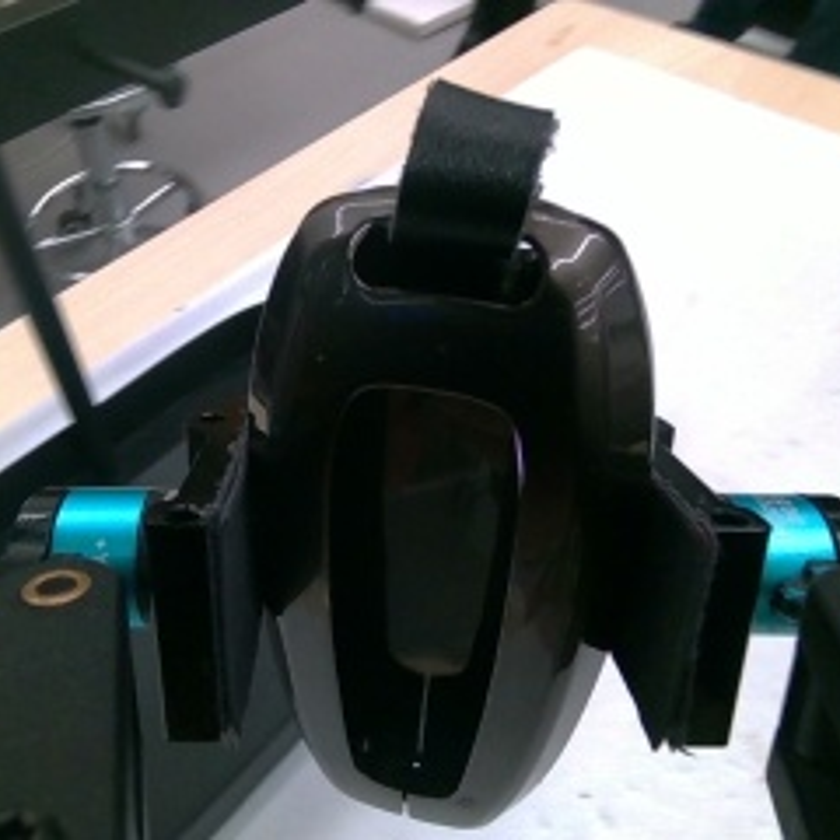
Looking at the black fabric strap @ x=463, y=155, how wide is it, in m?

roughly 0.012m

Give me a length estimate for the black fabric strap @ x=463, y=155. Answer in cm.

Roughly 1.9cm at its longest.

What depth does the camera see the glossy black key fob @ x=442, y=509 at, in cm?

8.4cm, roughly.

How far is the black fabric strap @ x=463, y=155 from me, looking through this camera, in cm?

That's 7.1cm.

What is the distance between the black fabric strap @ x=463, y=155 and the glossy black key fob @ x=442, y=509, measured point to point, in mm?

37mm or so.

